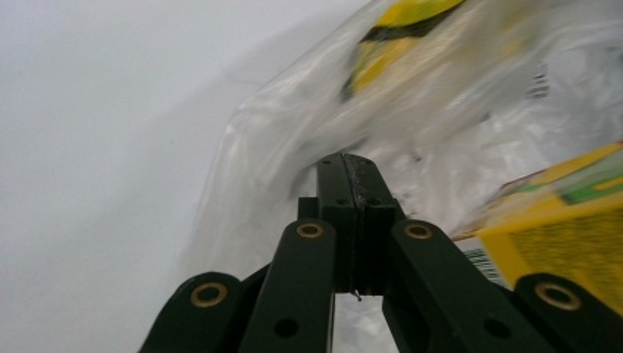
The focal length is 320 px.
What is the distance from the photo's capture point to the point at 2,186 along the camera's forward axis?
0.10 metres

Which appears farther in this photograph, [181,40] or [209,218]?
[181,40]

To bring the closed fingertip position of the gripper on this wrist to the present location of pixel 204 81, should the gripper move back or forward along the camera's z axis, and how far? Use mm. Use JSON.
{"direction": "forward", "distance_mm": 27}

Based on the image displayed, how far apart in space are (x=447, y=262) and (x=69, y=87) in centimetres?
14.0

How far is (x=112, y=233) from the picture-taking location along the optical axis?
106mm

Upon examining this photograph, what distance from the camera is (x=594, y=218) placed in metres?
0.09

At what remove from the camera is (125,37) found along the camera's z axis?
0.439 ft

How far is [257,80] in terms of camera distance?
0.483ft

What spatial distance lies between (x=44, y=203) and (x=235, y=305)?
0.09m

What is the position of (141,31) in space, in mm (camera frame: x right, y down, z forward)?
(-74, -63, 137)

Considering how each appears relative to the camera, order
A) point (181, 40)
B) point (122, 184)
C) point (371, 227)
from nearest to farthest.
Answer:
point (371, 227) < point (122, 184) < point (181, 40)

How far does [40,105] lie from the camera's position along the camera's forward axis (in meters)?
0.11

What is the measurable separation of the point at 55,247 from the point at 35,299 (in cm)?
1.5

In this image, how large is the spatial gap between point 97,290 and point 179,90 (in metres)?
0.08

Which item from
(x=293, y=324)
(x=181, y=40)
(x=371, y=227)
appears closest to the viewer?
(x=293, y=324)

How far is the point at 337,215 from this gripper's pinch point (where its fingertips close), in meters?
0.03

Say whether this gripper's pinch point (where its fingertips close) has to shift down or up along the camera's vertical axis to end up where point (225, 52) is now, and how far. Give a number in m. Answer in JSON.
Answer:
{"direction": "up", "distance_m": 0.059}

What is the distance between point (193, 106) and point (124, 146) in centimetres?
3.1

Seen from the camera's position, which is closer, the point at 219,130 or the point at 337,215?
the point at 337,215

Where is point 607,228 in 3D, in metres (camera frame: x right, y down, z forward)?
(0.082, 0.014, 0.088)

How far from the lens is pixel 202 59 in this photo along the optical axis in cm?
14.2

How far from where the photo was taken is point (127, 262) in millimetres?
104

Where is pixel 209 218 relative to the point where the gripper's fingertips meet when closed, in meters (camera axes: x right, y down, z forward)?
(-0.046, 0.013, 0.002)

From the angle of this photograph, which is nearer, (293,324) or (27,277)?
(293,324)

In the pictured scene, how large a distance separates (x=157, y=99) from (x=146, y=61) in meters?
0.02

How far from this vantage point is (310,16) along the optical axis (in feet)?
0.57

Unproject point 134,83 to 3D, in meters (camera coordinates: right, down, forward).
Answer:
(-0.071, -0.038, 0.128)
